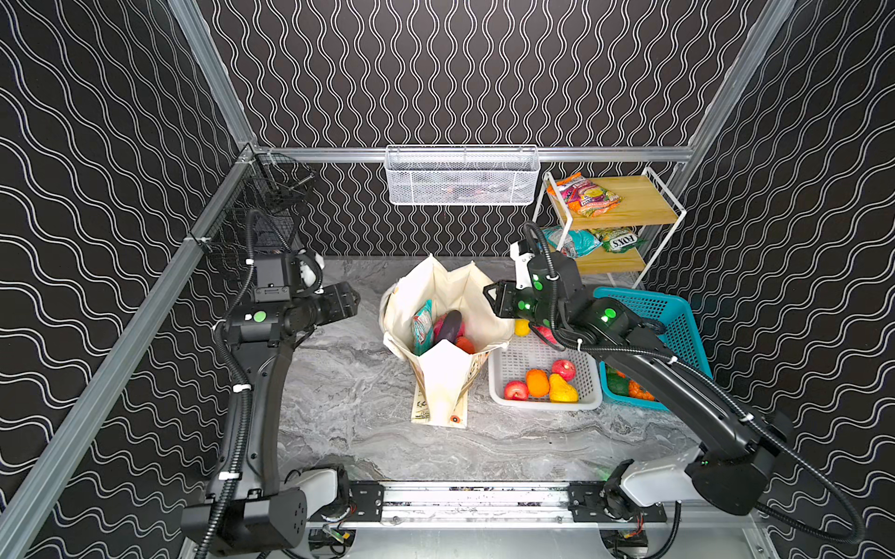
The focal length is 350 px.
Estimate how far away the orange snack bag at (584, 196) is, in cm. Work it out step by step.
Endpoints: (558, 181), (610, 210)
Actual size ≈ 14.9 cm
Size in pixels = sqrt((610 - 558)^2 + (210 - 181)^2) = 60 px
Distance = focal length * actual size / size in pixels = 350 * 14.9 / 60 = 86.9 cm
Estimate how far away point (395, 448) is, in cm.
83.3
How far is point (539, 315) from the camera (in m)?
0.560
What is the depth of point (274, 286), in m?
0.513
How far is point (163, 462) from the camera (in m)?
0.656
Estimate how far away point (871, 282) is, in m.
0.532
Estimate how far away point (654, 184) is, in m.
0.925
